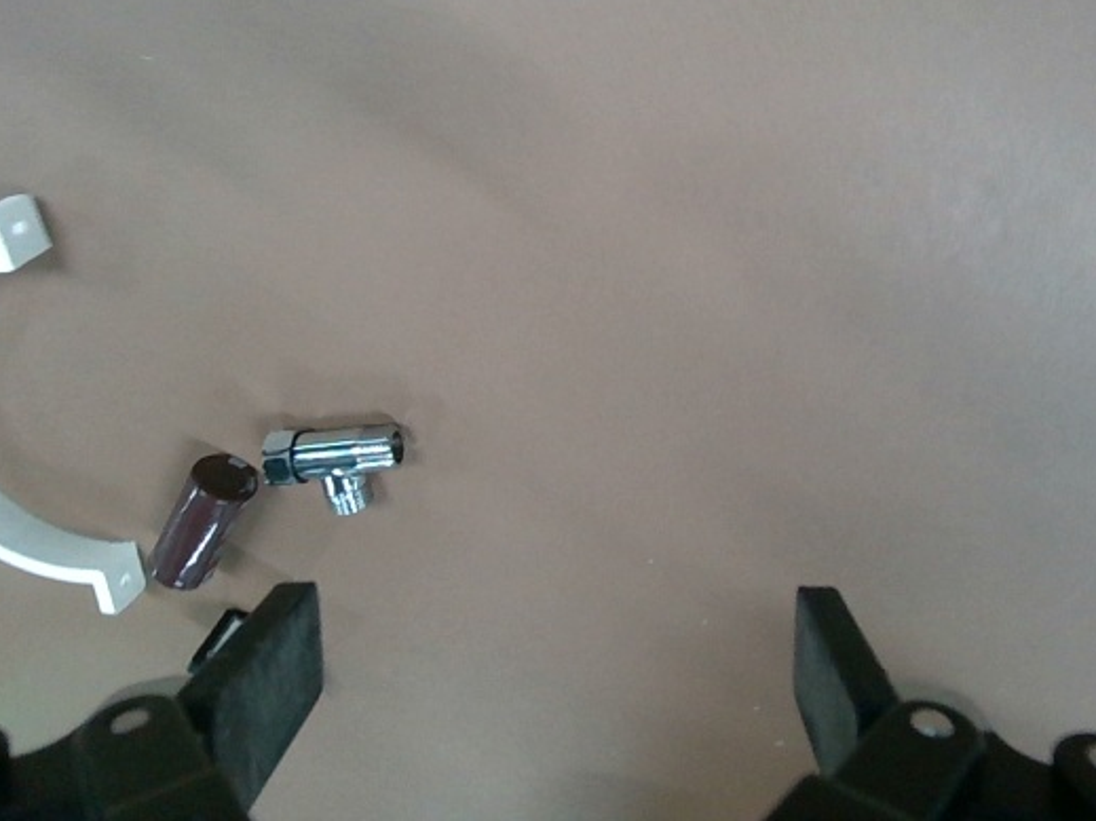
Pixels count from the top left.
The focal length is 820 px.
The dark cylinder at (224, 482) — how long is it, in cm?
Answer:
6.6 cm
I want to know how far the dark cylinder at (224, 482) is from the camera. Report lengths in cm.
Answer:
36.6 cm
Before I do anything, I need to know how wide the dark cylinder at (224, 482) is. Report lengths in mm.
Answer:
26 mm
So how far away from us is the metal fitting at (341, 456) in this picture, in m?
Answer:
0.353 m
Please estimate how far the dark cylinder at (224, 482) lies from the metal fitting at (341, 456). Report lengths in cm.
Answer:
6.0 cm
